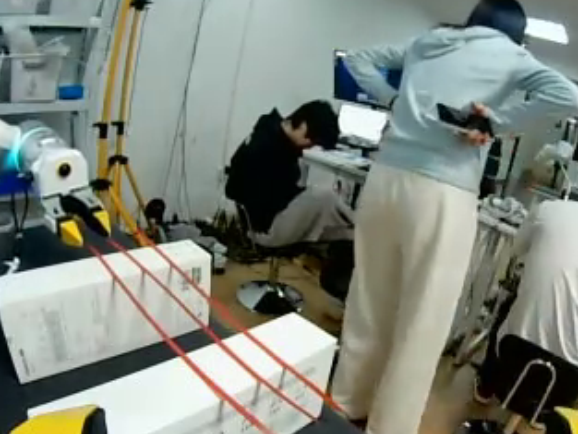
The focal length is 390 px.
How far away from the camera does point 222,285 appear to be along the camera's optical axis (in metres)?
2.21

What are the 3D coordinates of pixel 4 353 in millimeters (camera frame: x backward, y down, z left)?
(-380, 163, 372)

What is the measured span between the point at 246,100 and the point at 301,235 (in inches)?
65.27

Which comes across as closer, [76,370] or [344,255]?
[76,370]

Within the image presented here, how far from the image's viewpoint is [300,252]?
1.90 meters

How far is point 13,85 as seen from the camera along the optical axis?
4.529ft

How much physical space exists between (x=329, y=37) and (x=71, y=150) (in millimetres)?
3342

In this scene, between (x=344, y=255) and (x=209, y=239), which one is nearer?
(x=344, y=255)

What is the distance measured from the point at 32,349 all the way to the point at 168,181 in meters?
2.50

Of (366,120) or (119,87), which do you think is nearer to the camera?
(119,87)

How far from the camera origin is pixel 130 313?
433 millimetres

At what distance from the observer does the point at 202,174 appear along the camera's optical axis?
2.93 metres

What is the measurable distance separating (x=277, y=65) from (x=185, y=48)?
87.8cm

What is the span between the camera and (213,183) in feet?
9.94

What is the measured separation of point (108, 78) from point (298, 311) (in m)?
1.57

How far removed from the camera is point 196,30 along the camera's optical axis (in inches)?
98.64

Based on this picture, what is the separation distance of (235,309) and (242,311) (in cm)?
4.1

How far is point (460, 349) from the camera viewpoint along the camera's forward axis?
183.0 centimetres

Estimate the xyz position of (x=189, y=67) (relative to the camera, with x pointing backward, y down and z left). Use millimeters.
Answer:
(-2573, -1065, 722)

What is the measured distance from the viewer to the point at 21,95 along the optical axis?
1430 mm

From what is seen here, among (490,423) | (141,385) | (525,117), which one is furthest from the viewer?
(490,423)

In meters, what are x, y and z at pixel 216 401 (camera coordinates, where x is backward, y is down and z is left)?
(-0.264, 0.136, 0.056)

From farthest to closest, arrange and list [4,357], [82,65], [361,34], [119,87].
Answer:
1. [361,34]
2. [119,87]
3. [82,65]
4. [4,357]
